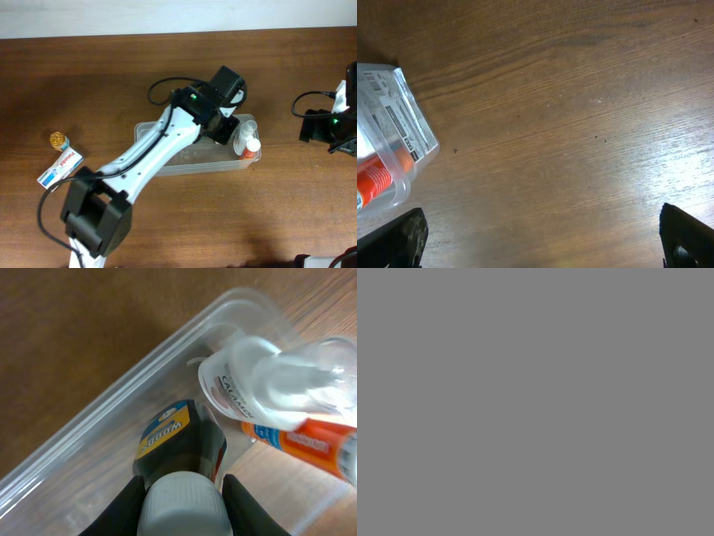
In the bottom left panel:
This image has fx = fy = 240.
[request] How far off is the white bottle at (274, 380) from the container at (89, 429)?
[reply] 0.171 metres.
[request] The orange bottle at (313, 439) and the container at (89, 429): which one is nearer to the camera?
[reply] The orange bottle.
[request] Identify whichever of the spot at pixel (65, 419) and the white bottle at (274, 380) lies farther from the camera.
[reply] The spot at pixel (65, 419).
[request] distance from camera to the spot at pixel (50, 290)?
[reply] 0.216 metres.
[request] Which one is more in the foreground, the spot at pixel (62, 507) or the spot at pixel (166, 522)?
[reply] The spot at pixel (166, 522).
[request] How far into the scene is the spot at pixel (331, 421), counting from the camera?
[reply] 0.245 metres.
